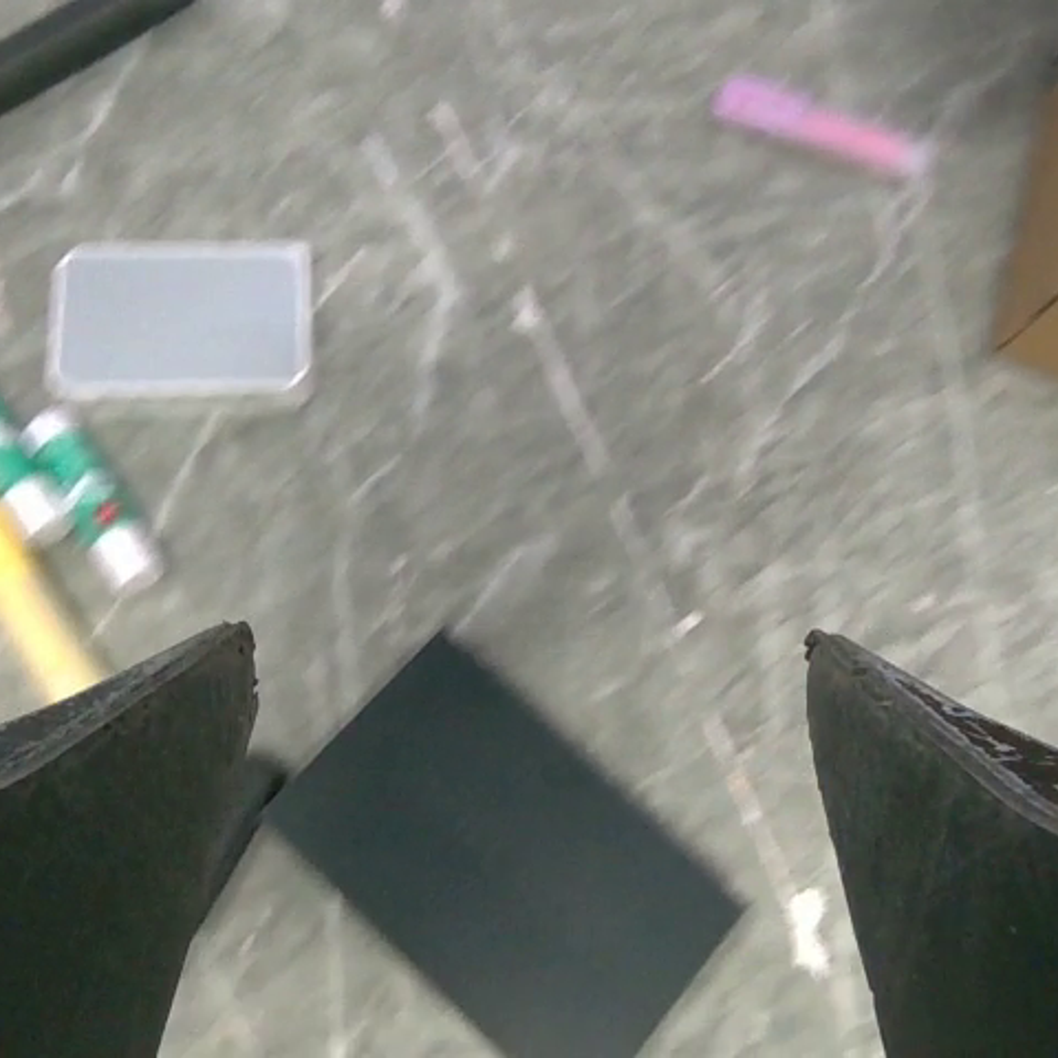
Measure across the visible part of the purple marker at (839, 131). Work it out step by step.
True size ≈ 12.1 cm
Edges: (718, 92), (928, 160)
Size in the image = sqrt((928 - 718)^2 + (160 - 92)^2) = 221 px
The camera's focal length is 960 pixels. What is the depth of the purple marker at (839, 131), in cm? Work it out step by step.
Depth = focal length * true size / size in the image = 960 * 12.1 / 221 = 52.6 cm
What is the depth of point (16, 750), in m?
0.093
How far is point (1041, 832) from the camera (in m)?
0.076
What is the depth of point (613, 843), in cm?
36.0
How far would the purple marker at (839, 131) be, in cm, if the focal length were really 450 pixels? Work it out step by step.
Depth = focal length * true size / size in the image = 450 * 12.1 / 221 = 24.6 cm
